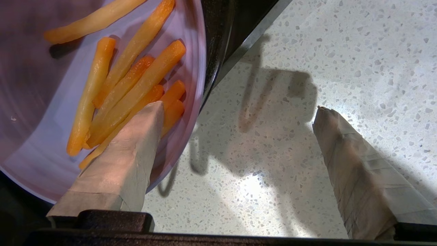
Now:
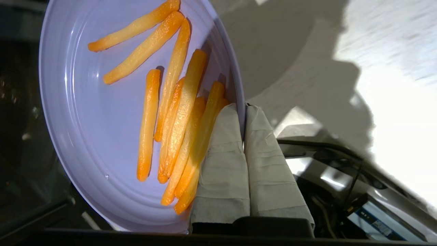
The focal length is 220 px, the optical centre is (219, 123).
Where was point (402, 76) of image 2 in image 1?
out of view
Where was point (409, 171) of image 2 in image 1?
out of view
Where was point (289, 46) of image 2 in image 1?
out of view
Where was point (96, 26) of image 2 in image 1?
out of view
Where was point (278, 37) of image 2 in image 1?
out of view
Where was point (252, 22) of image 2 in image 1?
out of view
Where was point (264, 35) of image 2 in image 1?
out of view
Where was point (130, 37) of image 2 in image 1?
out of view
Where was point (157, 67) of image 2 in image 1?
moved
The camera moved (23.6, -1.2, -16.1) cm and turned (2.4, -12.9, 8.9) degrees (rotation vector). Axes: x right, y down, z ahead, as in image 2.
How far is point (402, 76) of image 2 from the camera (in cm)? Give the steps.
In image 1: out of view, so can't triangulate
Depth: about 17.4 cm
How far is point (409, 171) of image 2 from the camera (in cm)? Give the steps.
In image 1: out of view, so can't triangulate
Depth: about 18.8 cm
